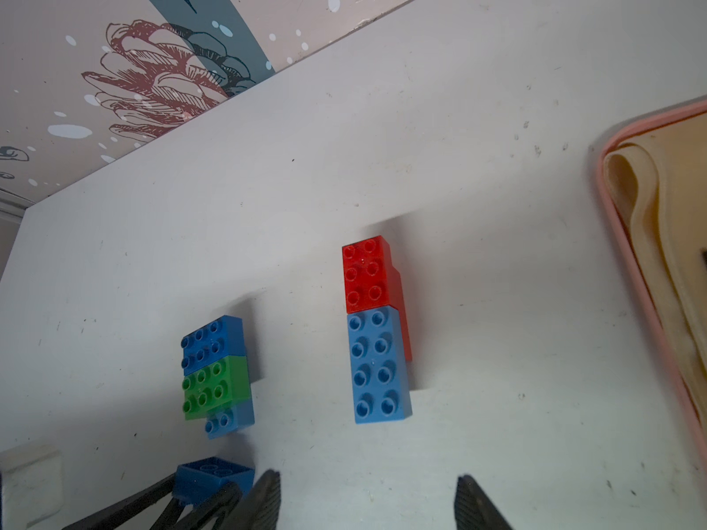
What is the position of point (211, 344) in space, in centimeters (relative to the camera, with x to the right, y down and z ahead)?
(-11.4, 6.0, 24.8)

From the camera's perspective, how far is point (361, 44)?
33.9 centimetres

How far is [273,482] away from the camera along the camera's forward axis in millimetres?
82

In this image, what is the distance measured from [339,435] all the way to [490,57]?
32.4cm

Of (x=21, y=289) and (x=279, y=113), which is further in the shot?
(x=21, y=289)

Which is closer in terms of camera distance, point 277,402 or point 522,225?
point 522,225

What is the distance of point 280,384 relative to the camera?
0.842 ft

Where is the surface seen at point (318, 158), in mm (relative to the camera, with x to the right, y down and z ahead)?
(-35, -105, 315)

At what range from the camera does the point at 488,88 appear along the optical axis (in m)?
0.252

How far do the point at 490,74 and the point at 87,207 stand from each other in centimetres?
61.4

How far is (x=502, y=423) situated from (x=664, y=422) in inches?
3.15

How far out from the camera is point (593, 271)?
18.2 cm

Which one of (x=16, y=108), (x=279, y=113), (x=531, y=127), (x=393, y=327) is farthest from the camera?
(x=16, y=108)

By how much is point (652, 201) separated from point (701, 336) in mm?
71

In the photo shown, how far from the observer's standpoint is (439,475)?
188 millimetres

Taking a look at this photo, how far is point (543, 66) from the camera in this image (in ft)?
0.775

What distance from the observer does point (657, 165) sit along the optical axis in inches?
6.19

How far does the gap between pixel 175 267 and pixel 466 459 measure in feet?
1.155

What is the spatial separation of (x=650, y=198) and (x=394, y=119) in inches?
8.07

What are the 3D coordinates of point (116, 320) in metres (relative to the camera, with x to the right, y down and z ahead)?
(-0.290, 0.063, 0.382)

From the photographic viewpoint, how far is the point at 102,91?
0.460 meters

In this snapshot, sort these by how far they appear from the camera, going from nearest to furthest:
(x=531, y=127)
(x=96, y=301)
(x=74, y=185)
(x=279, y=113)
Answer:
(x=531, y=127) → (x=279, y=113) → (x=96, y=301) → (x=74, y=185)

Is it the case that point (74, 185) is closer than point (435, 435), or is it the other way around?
point (435, 435)
